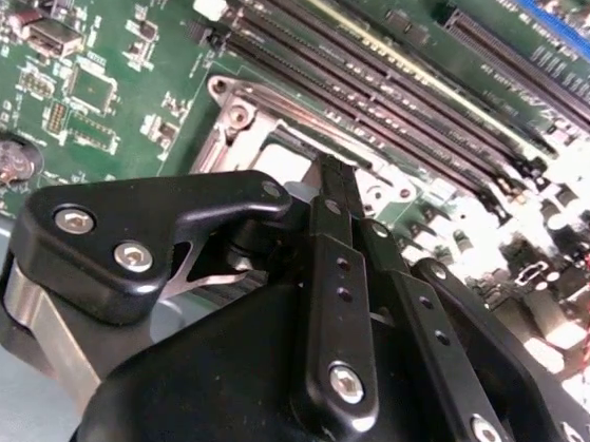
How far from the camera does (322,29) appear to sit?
0.149 meters

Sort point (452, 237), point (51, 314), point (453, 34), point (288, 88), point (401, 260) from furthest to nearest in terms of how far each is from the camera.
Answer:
point (452, 237) → point (288, 88) → point (453, 34) → point (401, 260) → point (51, 314)

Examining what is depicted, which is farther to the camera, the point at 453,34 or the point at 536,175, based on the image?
the point at 536,175

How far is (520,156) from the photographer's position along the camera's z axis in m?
0.175

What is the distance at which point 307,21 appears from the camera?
0.148 metres

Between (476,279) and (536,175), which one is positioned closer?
(536,175)

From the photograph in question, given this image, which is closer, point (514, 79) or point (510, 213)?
point (514, 79)

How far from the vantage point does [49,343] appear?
7.2 centimetres

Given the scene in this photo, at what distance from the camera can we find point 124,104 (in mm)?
173

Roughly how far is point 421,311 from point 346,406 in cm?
3.6

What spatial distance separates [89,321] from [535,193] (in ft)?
0.560

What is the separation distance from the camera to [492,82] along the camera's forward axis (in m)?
0.162

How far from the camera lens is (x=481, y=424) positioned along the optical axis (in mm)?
68

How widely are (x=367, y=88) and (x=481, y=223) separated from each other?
3.53 inches

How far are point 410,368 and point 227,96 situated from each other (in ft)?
0.414

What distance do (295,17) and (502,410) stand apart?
0.135 metres

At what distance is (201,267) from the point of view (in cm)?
10.8

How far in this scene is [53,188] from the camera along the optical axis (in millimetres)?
78

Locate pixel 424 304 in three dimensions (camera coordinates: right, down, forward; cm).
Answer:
(3.0, 1.9, 9.6)

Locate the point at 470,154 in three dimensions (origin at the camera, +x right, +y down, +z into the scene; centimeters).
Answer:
(7.4, -2.8, 17.5)

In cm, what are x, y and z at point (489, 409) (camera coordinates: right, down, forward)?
(3.4, 3.3, 7.3)

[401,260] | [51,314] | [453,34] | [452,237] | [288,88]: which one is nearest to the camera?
[51,314]

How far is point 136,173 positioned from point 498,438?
0.567ft
